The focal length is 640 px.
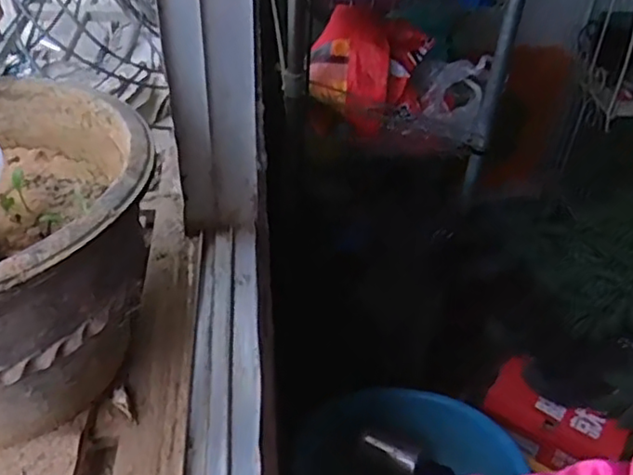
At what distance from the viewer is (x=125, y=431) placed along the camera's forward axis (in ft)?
1.716

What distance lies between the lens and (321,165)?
1.046 meters

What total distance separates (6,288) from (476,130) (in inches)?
32.55

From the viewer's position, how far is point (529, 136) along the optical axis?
1.851m

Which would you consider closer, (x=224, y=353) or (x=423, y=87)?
(x=224, y=353)

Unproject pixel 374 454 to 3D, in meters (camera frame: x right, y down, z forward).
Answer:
(0.098, 0.369, 1.084)

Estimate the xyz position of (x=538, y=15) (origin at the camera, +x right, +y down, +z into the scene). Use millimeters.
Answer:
(569, -570, 1662)

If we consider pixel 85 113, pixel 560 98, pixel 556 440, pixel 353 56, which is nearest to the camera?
pixel 85 113

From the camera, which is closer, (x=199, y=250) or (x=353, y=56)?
(x=199, y=250)

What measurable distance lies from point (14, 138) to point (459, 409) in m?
0.858

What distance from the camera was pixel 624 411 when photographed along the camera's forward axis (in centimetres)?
116.5

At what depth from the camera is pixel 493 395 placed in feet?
4.054

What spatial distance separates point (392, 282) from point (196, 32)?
0.696 metres

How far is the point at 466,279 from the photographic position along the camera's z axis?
1.177 m

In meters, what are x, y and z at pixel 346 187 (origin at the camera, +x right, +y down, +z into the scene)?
(0.049, -0.084, 1.068)

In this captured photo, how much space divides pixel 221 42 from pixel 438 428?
83.2 cm

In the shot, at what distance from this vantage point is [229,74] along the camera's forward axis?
1.952 feet

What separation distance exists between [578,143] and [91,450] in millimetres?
1514

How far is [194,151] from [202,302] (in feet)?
0.502

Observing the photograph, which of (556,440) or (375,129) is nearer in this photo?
(375,129)

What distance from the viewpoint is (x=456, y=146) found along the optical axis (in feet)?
3.461

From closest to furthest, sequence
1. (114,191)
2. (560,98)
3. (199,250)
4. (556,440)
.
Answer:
(114,191), (199,250), (556,440), (560,98)

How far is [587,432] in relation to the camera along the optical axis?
1.187m
